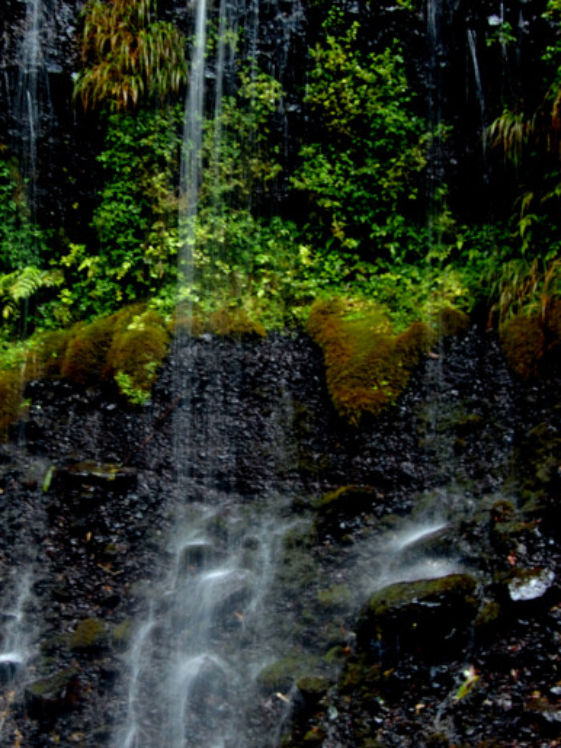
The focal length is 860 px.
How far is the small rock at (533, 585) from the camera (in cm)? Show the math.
Edge pixels: (506, 585), (552, 585)
Physical span ~ 27.9 cm
Apparent span = 552 - 506 = 46 px
Distance from the camera = focal length * physical span / apparent span = 860 * 27.9 / 46 = 521.6 cm
